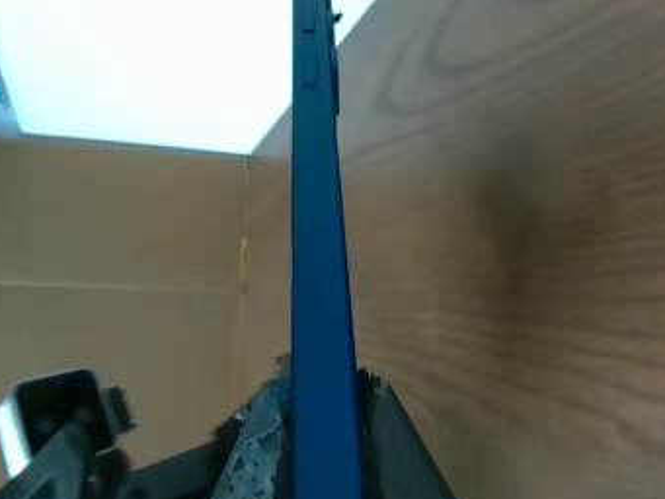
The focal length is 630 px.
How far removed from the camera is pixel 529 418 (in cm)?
33.4

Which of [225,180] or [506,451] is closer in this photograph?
[506,451]

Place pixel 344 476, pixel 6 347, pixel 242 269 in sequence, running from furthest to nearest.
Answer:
1. pixel 242 269
2. pixel 6 347
3. pixel 344 476

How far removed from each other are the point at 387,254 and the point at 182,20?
307 millimetres

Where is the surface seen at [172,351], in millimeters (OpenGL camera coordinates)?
(-233, -148, -924)

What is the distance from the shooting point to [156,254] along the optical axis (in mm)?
941

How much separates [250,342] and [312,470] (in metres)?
0.852

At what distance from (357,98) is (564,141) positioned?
28.3cm

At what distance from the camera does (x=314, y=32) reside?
0.430ft

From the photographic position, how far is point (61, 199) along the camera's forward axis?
91.0cm

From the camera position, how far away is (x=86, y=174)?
92.8 centimetres

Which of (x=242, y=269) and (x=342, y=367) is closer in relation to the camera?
(x=342, y=367)

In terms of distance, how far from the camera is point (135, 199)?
94.4cm

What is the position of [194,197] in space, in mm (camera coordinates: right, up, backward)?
(-216, 81, -974)

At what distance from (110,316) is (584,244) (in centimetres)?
75.0

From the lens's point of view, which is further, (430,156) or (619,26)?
(430,156)

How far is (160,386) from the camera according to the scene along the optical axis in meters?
0.909

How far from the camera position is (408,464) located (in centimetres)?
7.1

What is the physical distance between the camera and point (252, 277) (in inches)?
36.45

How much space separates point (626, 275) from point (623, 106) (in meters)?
0.075

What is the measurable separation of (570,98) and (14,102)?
0.760 metres

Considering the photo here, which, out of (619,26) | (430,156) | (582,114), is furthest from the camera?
(430,156)

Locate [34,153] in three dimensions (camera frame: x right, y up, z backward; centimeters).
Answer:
(-44.2, 14.3, -91.0)
